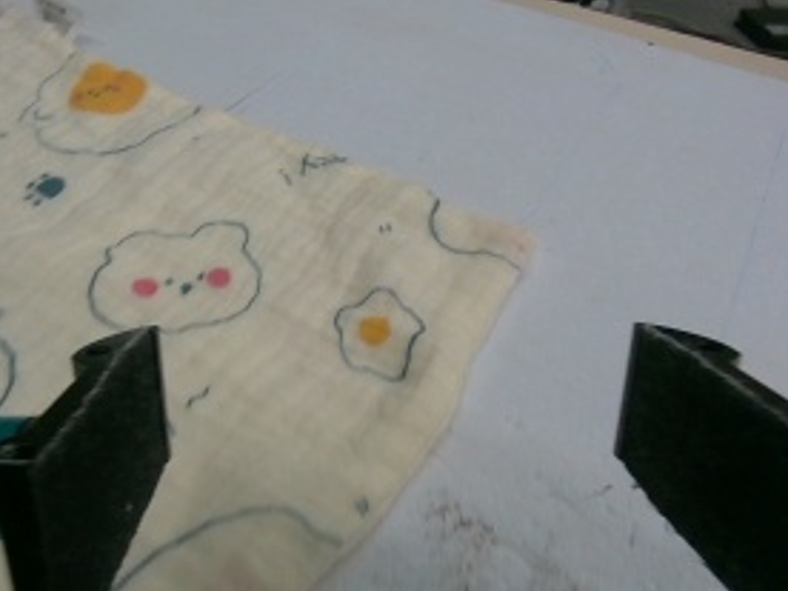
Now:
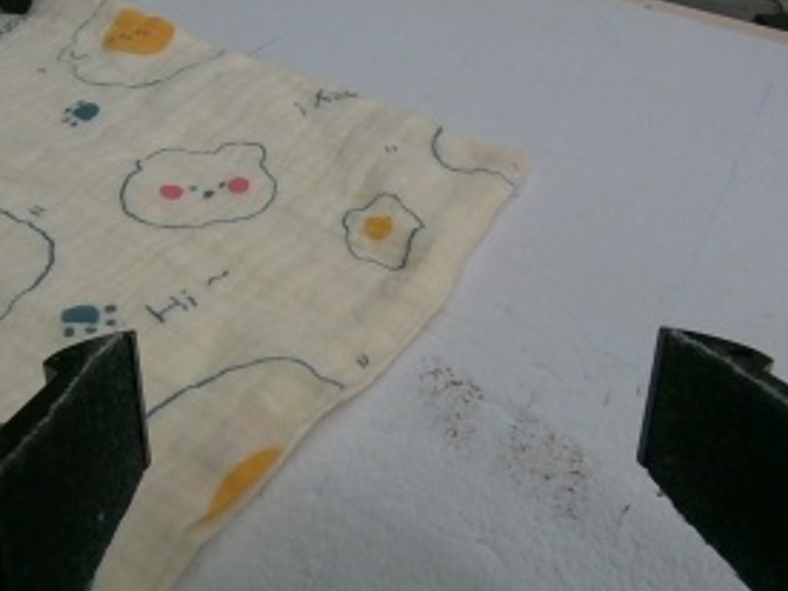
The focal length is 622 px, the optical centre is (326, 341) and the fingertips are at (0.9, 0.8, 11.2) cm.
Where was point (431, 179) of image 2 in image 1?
[430, 267]
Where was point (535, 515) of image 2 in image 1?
out of view
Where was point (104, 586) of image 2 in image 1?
out of view
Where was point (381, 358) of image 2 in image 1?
[381, 499]
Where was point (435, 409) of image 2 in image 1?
[443, 559]
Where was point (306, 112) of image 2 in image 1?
[292, 182]
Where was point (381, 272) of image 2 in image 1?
[379, 386]
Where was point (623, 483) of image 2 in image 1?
out of view
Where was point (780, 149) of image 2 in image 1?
out of view
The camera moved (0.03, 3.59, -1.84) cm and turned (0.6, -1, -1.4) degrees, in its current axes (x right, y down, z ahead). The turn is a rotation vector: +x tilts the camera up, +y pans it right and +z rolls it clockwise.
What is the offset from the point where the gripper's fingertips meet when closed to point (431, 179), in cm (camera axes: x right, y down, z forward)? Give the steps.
Same point in image 1: (430, 267)
Lens distortion: small
Without the rotation = (430, 267) rotated by (-0.6, 1, 1.4) degrees = (443, 276)
Parallax in y = 276 - 179 = 97 px
Pixels from centre = 276 - 341 = -65 px
Depth = (focal length × move down - pixels from centre × move ahead) / parallax = (622 × 3.59 - (-65) × (-1.84)) / 97 = (2232.98 - 119.6) / 97 = 2113.38 / 97 = 21.8 cm
Right of the camera = (x - centre x) × depth / focal length = (431 - 326) × 21.8 / 622 = 3.7 cm
Down from the camera = (y - centre y) × depth / focal length = (179 - 341) × 21.8 / 622 = -5.7 cm
Offset = (right, down, depth) - fingertips = (3.7, -5.7, 21.8) - (0.9, 0.8, 11.2) = (2.8, -6.5, 10.6) cm
Would closing now pinch that exact spot? no
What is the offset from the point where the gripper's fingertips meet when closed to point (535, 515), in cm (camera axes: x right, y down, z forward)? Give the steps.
Same point in image 1: out of view, so can't triangulate
Depth by eye ≈ 14.3 cm
Right of the camera = (x - centre x) × depth / focal length = (535 - 326) × 14.3 / 622 = 4.8 cm
Down from the camera = (y - centre y) × depth / focal length = (515 - 341) × 14.3 / 622 = 4.0 cm
Offset = (right, down, depth) - fingertips = (4.8, 4.0, 14.3) - (0.9, 0.8, 11.2) = (3.9, 3.2, 3.1) cm
Would closing now pinch that exact spot? no
